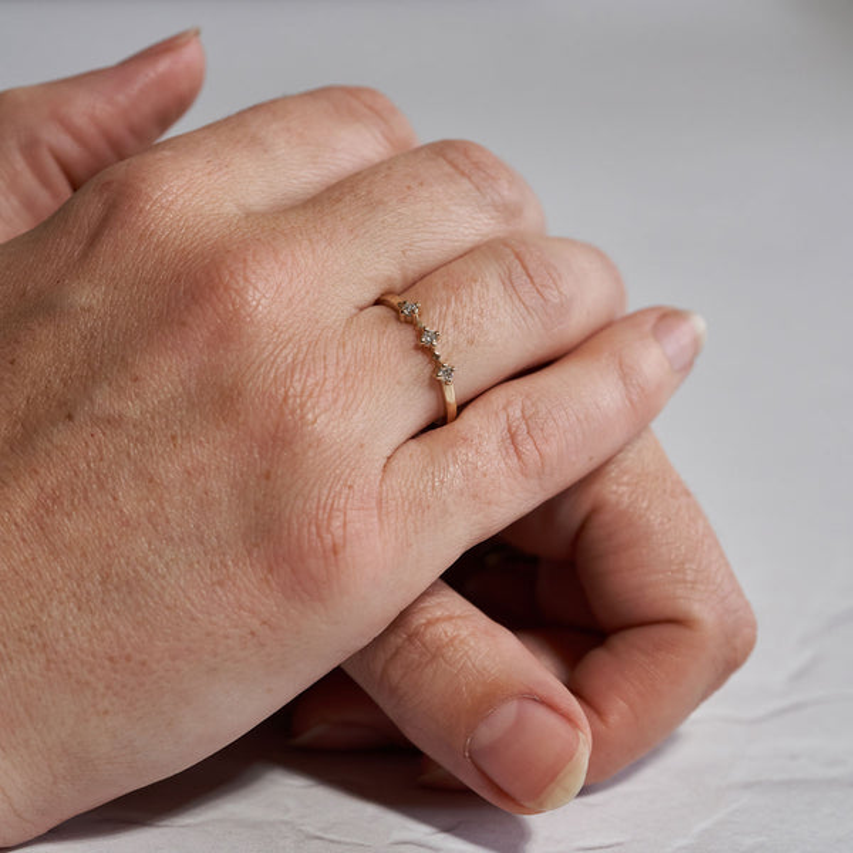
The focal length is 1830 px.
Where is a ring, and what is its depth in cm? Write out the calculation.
Pixel: (427, 343)
Opposite edges: (394, 293), (455, 418)
Size in pixels = √((455 - 394)² + (418 - 293)²) = 139 px
Real size ≈ 1.8 cm
Depth = focal length × real size / size in pixels = 1830 × 1.8 / 139 = 23.7 cm
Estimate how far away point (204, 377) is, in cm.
22.5
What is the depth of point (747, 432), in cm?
33.0
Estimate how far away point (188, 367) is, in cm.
22.6
